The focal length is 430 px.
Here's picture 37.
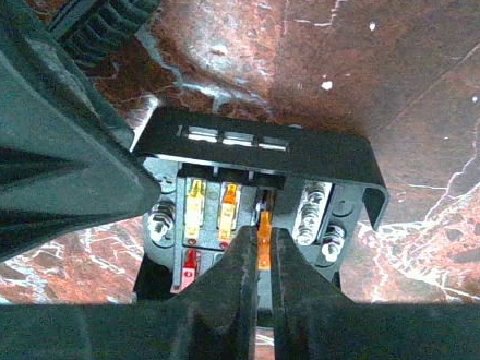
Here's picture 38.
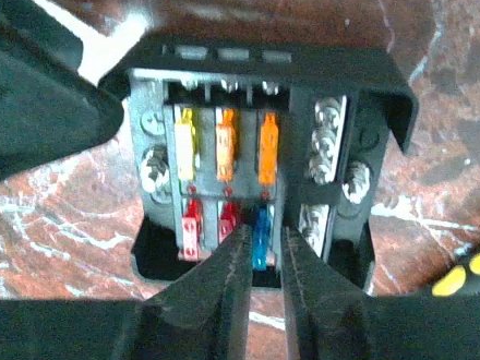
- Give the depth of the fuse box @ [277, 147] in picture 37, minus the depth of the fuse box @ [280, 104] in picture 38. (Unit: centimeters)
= 2.3
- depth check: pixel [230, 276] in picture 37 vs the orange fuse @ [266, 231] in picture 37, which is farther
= orange fuse @ [266, 231] in picture 37
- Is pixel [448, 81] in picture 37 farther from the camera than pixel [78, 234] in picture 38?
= No
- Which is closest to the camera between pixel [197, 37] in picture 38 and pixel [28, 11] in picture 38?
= pixel [28, 11] in picture 38
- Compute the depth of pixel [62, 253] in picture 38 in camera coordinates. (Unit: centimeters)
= 20.8
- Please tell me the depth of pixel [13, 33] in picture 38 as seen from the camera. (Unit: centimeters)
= 8.2
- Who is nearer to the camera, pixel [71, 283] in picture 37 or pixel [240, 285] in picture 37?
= pixel [240, 285] in picture 37
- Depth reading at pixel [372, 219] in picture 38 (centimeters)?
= 17.7
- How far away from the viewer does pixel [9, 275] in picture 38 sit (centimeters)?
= 22.1
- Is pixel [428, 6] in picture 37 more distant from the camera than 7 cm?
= Yes
